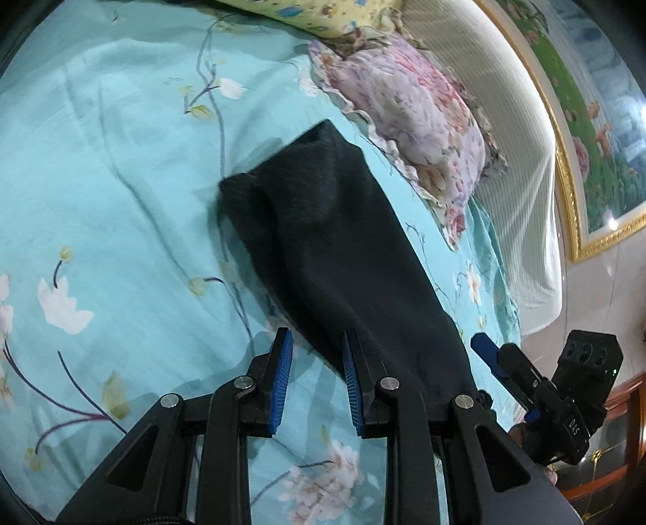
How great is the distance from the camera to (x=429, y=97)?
32.4 centimetres

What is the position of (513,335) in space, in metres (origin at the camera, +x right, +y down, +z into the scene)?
(0.764, 0.249, 0.726)

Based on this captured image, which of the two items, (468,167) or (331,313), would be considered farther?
(468,167)

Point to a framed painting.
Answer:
(606,120)

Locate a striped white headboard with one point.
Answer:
(521, 153)

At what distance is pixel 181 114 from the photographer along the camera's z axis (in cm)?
11.3

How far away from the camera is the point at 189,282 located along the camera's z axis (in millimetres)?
100

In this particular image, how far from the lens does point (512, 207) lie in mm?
501

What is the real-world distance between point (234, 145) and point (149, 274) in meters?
0.097

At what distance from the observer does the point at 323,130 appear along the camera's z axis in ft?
0.486

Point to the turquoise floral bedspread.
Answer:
(101, 202)

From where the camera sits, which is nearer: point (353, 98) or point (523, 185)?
point (353, 98)

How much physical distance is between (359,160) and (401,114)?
0.814 feet

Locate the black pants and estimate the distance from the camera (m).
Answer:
(336,250), 0.151 m

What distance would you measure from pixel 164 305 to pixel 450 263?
460 millimetres

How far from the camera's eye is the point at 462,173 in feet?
1.303

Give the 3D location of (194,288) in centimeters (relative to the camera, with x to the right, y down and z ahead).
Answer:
(-5.5, 0.7, 10.1)

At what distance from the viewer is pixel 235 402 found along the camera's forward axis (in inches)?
2.62

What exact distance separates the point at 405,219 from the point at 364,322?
21.3cm

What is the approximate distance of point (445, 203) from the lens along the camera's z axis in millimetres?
419

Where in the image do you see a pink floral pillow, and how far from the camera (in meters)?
(412, 112), 0.317 meters
